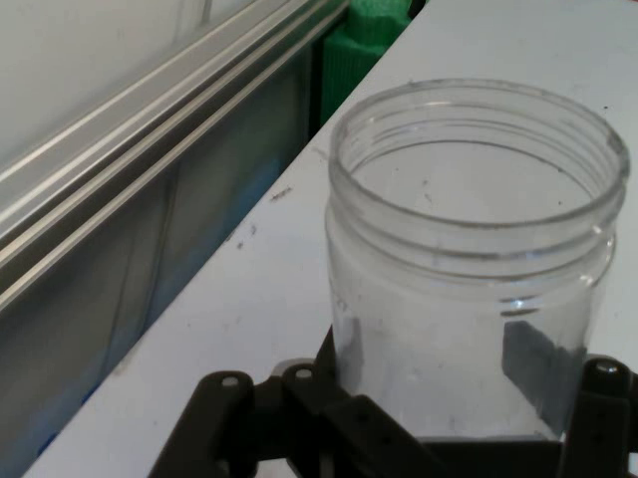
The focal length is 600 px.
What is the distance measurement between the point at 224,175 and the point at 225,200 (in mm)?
41

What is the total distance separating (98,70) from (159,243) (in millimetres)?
227

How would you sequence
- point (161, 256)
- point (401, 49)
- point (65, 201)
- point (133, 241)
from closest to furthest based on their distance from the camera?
point (65, 201), point (401, 49), point (133, 241), point (161, 256)

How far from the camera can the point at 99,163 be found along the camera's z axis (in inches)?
17.01

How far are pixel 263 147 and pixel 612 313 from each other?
1.974 ft

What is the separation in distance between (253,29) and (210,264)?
1.099 ft

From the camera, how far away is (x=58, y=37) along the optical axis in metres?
0.465

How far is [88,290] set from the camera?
596 mm

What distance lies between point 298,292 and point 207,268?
5.5cm

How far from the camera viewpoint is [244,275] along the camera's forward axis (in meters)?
0.344

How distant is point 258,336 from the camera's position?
31.3 centimetres

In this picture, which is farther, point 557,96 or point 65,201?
point 557,96

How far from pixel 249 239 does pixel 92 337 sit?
0.347 metres

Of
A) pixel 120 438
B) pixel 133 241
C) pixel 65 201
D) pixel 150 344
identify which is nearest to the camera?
pixel 120 438

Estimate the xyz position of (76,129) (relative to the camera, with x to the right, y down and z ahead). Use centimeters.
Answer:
(-18.3, -8.3, 45.9)

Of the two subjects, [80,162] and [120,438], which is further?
[80,162]

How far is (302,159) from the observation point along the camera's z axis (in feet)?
1.387

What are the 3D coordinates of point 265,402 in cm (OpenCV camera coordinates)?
(-1.2, 3.8, 13.9)

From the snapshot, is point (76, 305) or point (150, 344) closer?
point (150, 344)

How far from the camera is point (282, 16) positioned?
24.53 inches

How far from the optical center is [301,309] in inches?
12.86

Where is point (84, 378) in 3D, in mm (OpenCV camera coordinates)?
(-249, 148, 645)

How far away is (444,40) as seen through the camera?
567mm
